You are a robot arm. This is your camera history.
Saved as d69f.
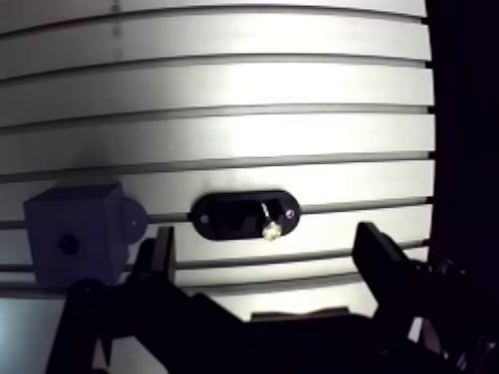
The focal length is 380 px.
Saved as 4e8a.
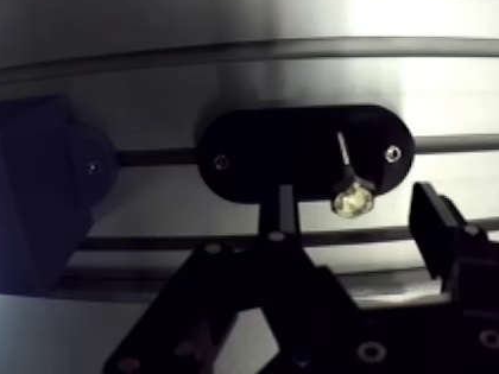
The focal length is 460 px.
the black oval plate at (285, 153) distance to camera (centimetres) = 20.9
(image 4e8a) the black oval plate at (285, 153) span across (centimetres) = 4.4
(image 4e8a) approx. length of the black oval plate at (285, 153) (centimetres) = 10.5
